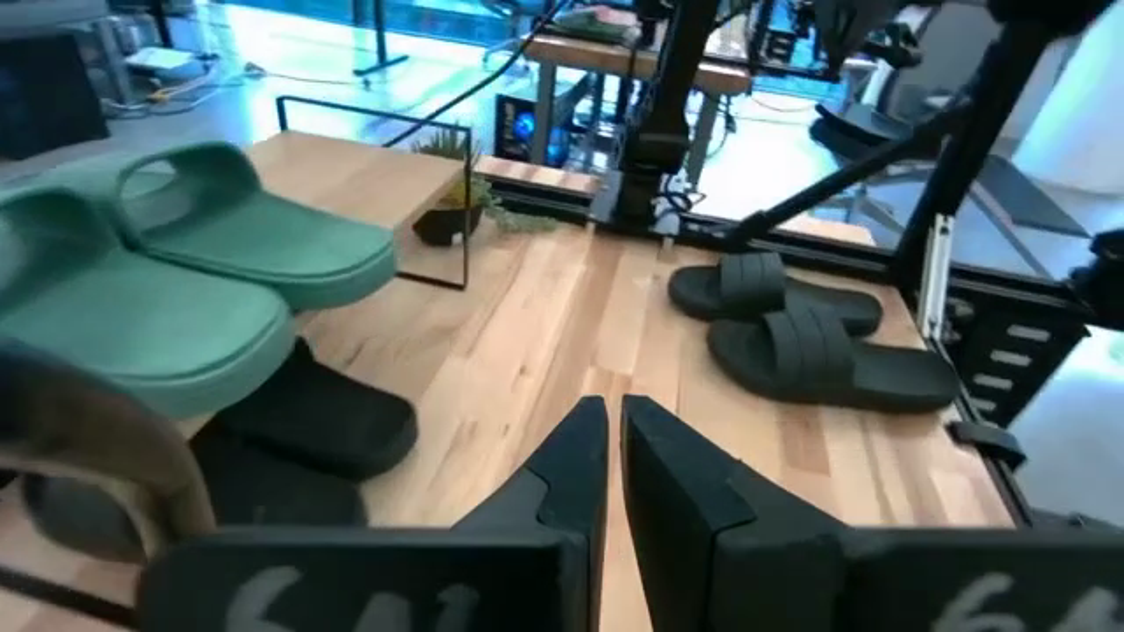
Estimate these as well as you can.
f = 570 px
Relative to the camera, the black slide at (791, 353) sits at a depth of 53.3 centimetres.
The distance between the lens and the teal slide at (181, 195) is 38.8 centimetres.
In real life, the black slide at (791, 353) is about 24.6 centimetres long.
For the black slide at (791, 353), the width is 8.2 centimetres.
